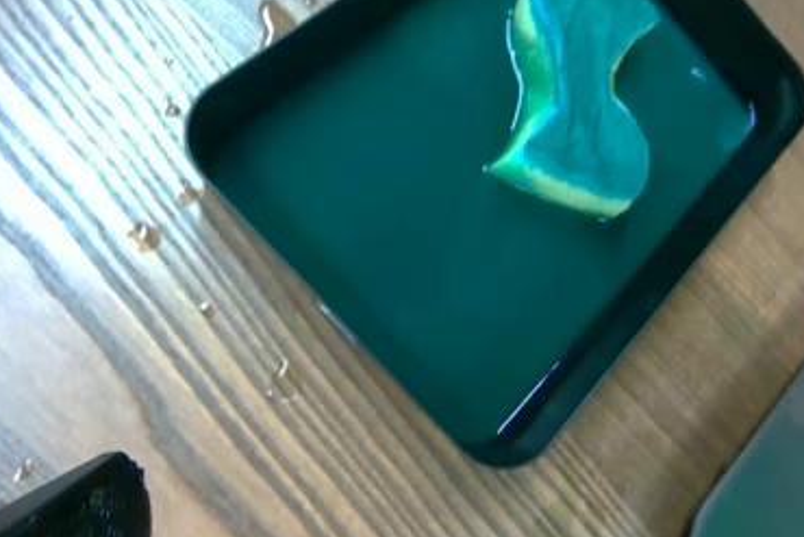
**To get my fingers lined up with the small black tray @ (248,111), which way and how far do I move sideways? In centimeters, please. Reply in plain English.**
The arm's lateral step to align the jaws with the small black tray @ (248,111) is 10.2 centimetres left.

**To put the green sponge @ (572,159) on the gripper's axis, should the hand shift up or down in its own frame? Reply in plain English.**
In the gripper's frame, the vertical direction toward the green sponge @ (572,159) is down.

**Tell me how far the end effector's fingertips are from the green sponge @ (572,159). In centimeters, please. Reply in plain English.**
Measured from the fingertips, the green sponge is 23.4 centimetres away.

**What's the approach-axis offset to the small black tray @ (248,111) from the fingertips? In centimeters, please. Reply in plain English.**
Along the tool axis, the small black tray @ (248,111) sits beyond the tool tip by 20.9 centimetres.

